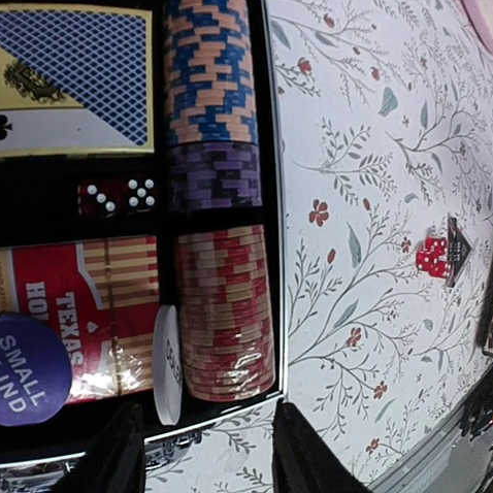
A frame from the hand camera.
After a 180-degree roll of the camera about its lens axis, is the blue-backed card pack at column 37, row 85 pictured to the right or left of the white disc at column 168, row 363?
right
If the wrist turned the camera toward the blue disc at column 11, row 367, would it be turning right or left?
left
If a scanner moves across this frame right to left, which of the blue-backed card pack at column 37, row 85 or the white disc at column 168, row 363 gets scanned earlier?
the white disc
If a detector's box for the red card pack at column 89, row 297 landed squarely on the blue disc at column 11, row 367, is the box displaced to the right or left of where it belongs?
left
Would telling the robot to swing its gripper leftward in the camera frame send it away from it or toward it, with respect to the red card pack at column 89, row 297?
toward it
